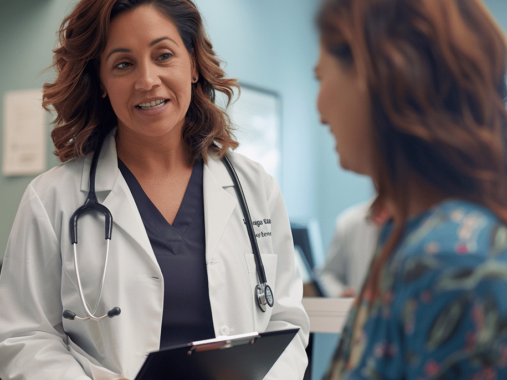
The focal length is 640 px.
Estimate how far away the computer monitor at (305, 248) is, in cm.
215.2
